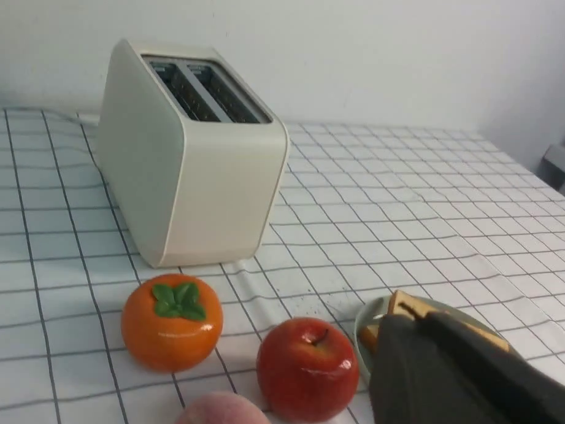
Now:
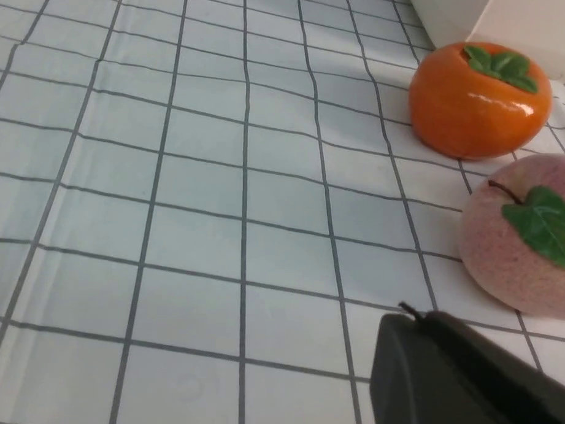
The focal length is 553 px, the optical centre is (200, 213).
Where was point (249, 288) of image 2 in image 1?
out of view
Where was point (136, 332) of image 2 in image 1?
out of view
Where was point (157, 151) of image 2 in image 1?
out of view
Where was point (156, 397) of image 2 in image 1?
out of view
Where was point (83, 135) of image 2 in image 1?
out of view
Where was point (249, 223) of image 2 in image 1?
out of view
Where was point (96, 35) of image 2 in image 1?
out of view
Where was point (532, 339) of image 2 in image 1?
out of view
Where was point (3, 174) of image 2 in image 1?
out of view
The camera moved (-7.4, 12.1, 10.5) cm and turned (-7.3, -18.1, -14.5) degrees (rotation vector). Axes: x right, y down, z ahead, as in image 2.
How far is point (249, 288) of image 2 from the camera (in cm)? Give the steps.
Match in image 1: out of view, so can't triangulate
Depth ≈ 25.9 cm
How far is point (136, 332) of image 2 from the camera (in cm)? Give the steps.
Match in image 1: out of view, so can't triangulate
Depth ≈ 22.8 cm
